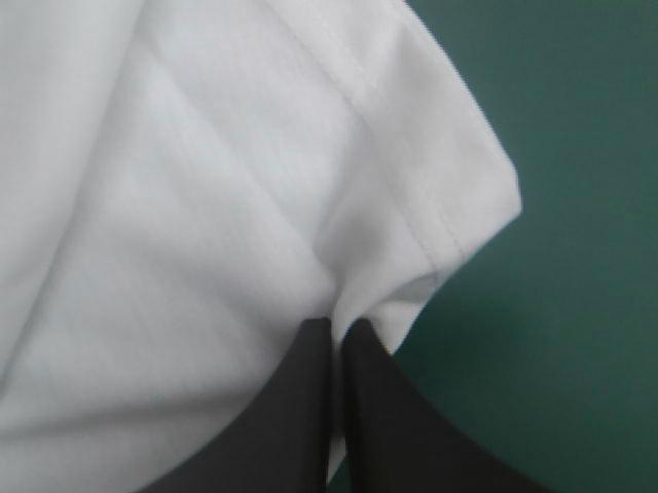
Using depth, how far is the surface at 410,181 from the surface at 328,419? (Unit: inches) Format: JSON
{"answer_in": 2.2}
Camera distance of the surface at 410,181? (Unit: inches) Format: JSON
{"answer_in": 4.8}
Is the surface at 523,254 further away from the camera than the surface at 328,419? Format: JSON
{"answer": true}
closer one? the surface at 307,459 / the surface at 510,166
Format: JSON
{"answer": "surface at 307,459"}
